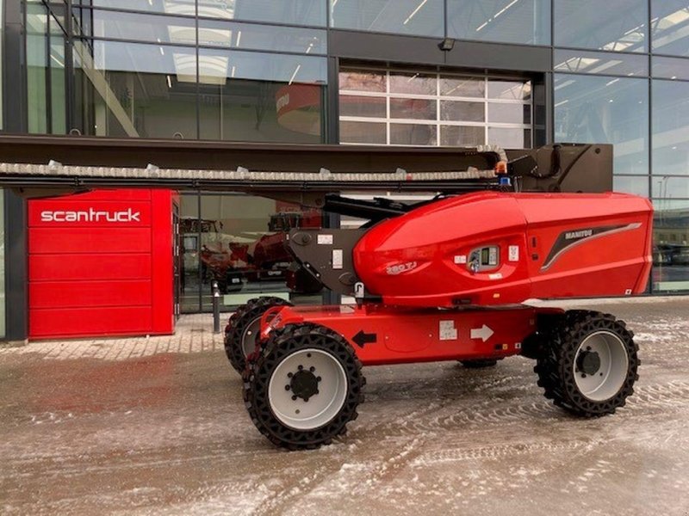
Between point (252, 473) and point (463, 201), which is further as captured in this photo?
point (463, 201)

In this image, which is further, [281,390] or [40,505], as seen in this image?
[281,390]

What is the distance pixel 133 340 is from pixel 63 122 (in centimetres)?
446

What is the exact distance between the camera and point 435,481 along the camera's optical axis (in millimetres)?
3822

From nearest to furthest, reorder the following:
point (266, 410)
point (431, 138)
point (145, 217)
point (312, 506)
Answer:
point (312, 506)
point (266, 410)
point (145, 217)
point (431, 138)

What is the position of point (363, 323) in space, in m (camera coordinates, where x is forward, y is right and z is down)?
(4.84, 0.16, 0.57)

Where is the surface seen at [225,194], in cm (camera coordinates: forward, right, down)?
(1178, -253, -134)

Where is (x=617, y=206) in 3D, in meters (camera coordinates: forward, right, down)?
(5.09, 2.50, -0.47)

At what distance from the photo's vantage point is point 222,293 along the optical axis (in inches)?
470

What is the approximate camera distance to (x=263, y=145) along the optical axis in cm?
471

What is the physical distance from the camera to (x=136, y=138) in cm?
444

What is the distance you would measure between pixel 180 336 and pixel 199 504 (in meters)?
6.20

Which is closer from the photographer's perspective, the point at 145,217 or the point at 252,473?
the point at 252,473

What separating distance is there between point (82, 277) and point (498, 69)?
10195mm

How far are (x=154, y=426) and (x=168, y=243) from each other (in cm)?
486

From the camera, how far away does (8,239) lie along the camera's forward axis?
8.45m

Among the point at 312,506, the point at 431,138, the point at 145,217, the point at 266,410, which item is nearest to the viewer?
the point at 312,506

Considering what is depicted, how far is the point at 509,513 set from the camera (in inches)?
134

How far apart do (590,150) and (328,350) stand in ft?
10.7

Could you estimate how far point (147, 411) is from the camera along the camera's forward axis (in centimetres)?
539

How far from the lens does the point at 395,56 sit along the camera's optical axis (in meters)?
12.6

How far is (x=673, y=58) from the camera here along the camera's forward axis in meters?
14.5

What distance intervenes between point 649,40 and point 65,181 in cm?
1493
